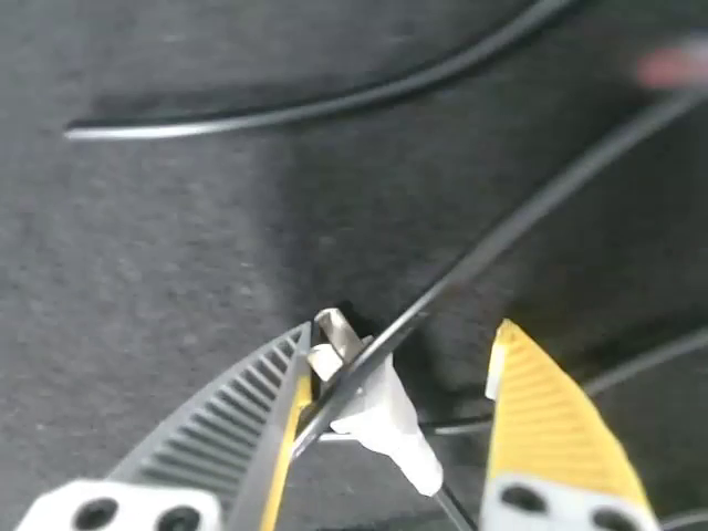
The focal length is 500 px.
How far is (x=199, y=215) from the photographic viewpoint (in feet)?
0.324

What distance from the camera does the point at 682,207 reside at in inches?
3.91

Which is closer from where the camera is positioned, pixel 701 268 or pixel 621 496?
pixel 621 496

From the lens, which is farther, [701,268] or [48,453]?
[48,453]

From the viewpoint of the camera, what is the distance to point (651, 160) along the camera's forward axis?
9.6 cm

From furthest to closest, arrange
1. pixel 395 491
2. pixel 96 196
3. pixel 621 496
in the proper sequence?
pixel 395 491 → pixel 96 196 → pixel 621 496

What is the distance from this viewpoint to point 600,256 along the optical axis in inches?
4.21

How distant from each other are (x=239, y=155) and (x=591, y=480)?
0.079 meters

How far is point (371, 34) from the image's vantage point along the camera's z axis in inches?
3.24

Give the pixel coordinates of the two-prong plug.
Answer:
(375, 408)

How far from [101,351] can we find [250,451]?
52mm

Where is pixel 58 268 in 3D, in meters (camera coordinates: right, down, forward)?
(-0.059, 0.002, 0.105)

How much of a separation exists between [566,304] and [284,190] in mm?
68

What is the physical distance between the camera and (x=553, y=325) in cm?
11.6

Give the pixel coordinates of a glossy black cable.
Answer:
(520, 216)

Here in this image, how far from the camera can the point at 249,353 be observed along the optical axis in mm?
119

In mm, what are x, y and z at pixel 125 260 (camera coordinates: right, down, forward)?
(-45, 0, 104)

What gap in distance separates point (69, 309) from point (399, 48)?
8.7cm

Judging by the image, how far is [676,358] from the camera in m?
0.120
